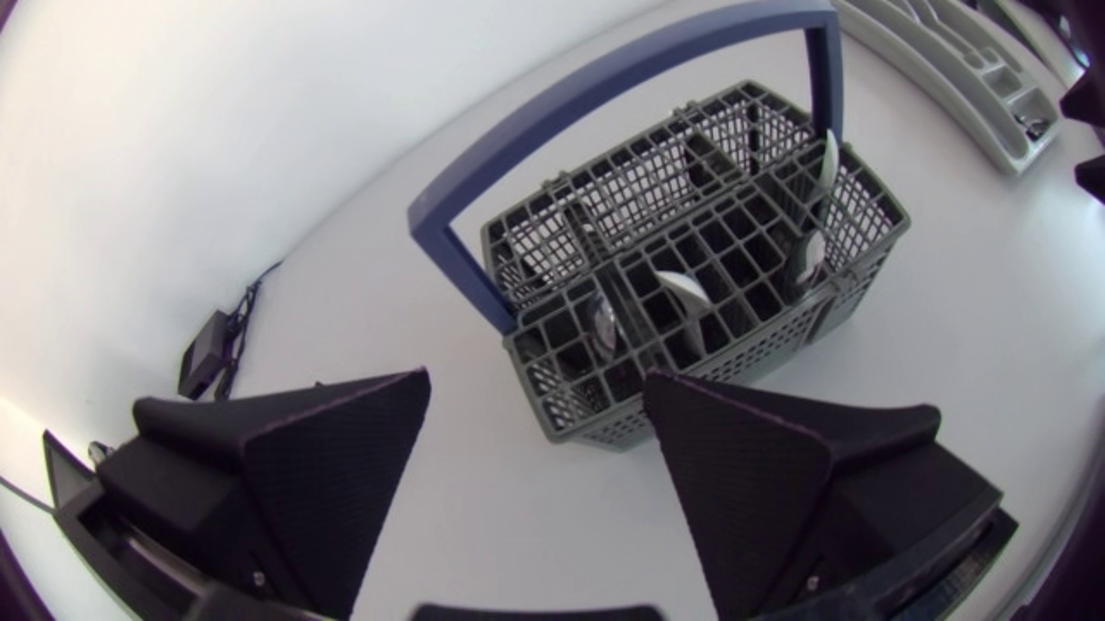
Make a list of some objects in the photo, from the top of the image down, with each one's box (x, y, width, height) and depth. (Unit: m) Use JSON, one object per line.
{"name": "gray cutlery basket", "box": [482, 83, 426, 367], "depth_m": 0.186}
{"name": "metal spoon", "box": [810, 131, 29, 92], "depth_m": 0.152}
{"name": "metal spoon", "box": [784, 231, 43, 71], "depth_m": 0.141}
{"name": "black power adapter", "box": [178, 262, 103, 138], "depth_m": 0.582}
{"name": "metal spoon", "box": [654, 271, 59, 86], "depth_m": 0.158}
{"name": "metal spoon", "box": [587, 290, 33, 74], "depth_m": 0.181}

